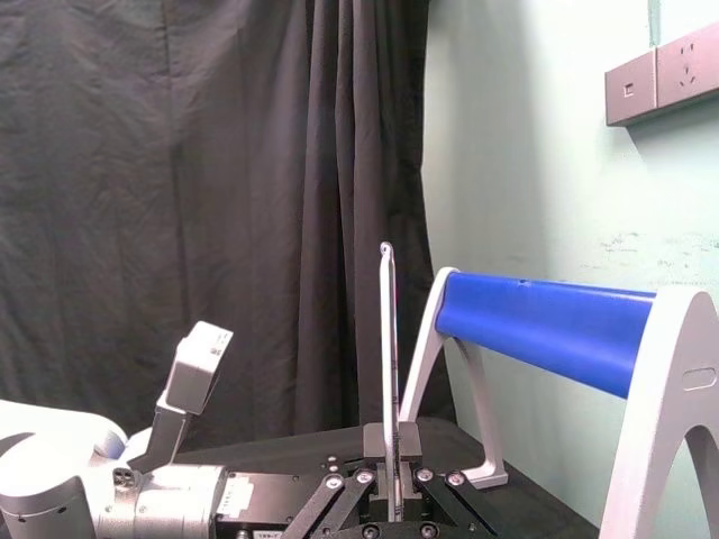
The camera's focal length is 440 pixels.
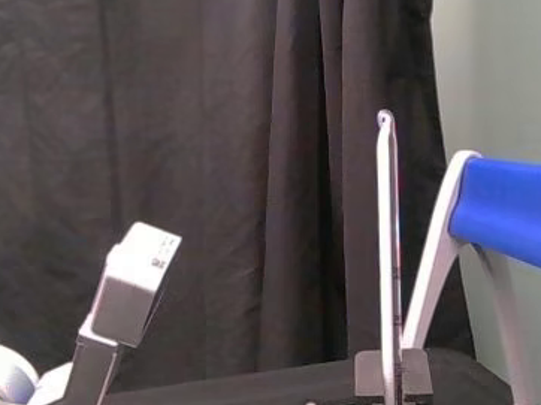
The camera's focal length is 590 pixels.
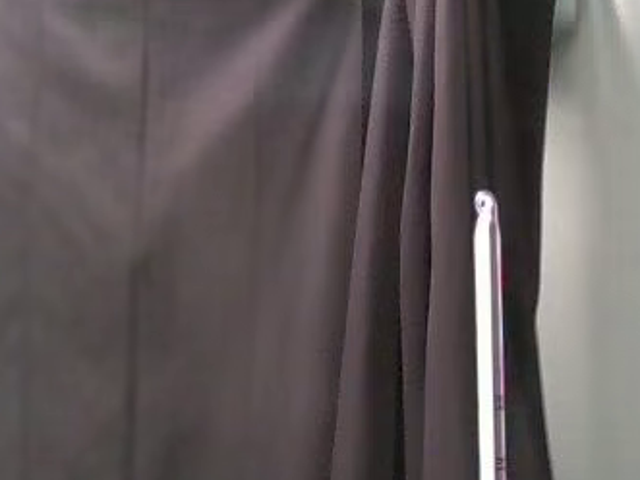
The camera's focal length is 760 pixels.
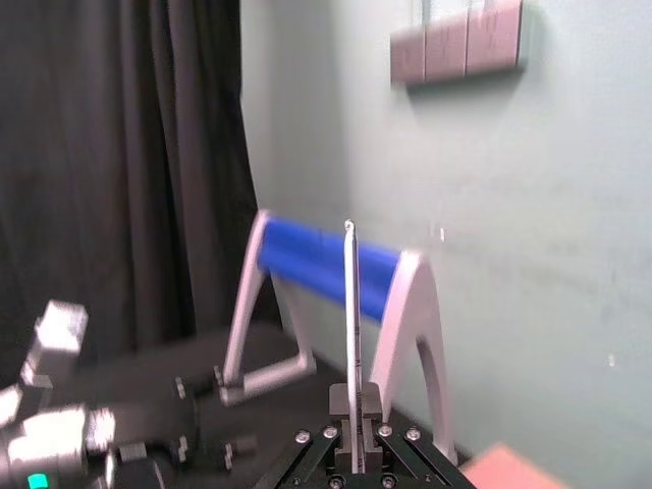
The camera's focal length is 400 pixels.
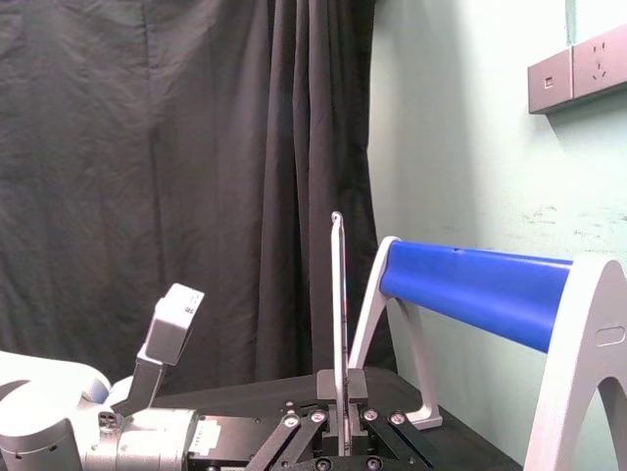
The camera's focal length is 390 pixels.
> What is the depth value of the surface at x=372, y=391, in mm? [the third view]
Roughly 1077 millimeters.
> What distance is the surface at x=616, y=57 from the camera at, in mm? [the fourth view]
I'd say 523 millimeters.
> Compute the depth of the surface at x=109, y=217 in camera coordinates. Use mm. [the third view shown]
The surface at x=109, y=217 sits about 1349 millimeters away.
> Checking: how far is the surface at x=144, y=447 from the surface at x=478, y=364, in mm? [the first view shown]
I get 379 millimeters.
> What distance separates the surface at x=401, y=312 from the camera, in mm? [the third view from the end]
1070 millimeters or so.
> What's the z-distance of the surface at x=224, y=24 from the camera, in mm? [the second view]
It's 1166 millimeters away.
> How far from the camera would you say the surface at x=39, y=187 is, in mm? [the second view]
I'd say 1284 millimeters.
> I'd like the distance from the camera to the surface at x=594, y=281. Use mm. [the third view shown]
Around 1232 millimeters.
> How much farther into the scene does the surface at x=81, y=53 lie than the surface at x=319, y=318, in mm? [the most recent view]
Estimated 243 millimeters.
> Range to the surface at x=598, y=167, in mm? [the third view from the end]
Roughly 1234 millimeters from the viewpoint.
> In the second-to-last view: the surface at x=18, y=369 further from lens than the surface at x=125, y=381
yes
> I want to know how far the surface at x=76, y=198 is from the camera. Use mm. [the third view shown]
Depth: 1367 millimeters.
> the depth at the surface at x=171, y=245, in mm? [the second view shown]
Approximately 285 millimeters.
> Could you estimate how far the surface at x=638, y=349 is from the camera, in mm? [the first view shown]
I'd estimate 272 millimeters.
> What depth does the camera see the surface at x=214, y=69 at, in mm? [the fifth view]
Somewhere near 1165 millimeters.
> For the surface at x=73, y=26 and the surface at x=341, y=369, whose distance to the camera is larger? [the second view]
My answer is the surface at x=73, y=26.
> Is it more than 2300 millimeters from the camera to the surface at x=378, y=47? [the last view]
no
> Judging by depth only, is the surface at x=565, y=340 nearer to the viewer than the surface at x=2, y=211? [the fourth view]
yes
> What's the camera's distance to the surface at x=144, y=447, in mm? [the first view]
The surface at x=144, y=447 sits about 291 millimeters away.
